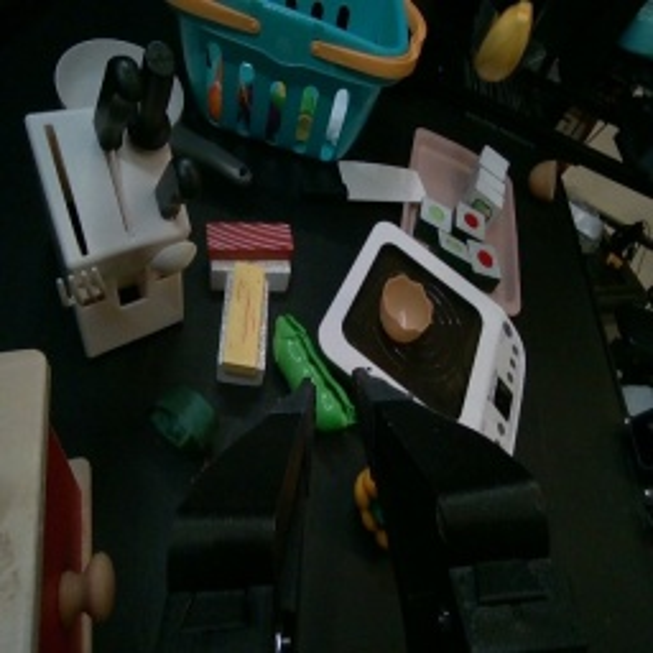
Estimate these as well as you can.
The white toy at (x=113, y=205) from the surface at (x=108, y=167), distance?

approx. 1.6 cm

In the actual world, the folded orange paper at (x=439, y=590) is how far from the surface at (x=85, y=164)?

not found

